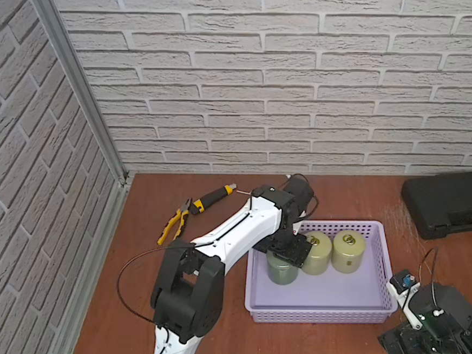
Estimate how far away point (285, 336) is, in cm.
90.8
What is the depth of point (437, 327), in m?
0.54
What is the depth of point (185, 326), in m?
0.57
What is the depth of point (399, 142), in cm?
117.9
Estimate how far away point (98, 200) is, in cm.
114.1
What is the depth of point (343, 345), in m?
0.90
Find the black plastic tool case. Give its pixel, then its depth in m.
(454, 203), 1.088 m
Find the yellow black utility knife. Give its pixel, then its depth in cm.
(198, 205), 112.9 cm
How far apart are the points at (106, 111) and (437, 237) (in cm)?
97.7
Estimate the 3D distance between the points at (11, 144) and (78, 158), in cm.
25.3
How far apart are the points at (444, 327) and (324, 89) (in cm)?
71.1
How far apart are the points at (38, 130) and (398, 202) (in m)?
0.94
